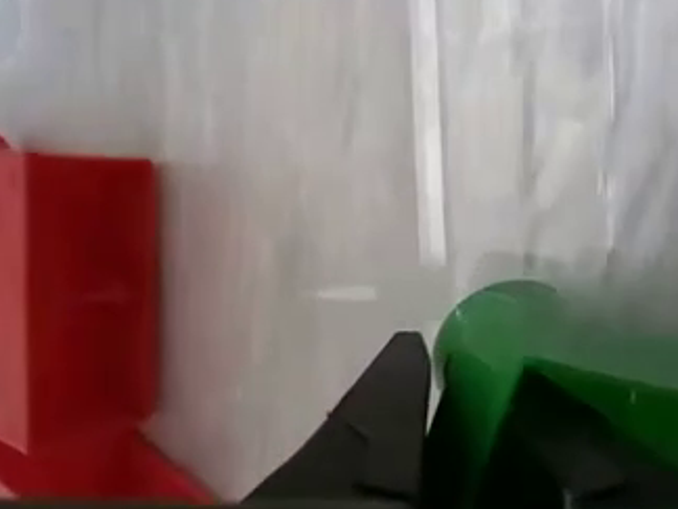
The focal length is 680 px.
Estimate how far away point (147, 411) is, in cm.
16.5
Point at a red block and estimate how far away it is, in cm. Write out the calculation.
Location: (59, 210)
Edge pixels: (60, 156), (60, 438)
Span in pixels = 438 − 156 = 282 px
Physical span ≈ 6.3 cm
Distance from the camera = focal length × physical span / span in pixels = 680 × 6.3 / 282 = 15.2 cm
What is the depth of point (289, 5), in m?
0.140
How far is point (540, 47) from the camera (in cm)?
11.8
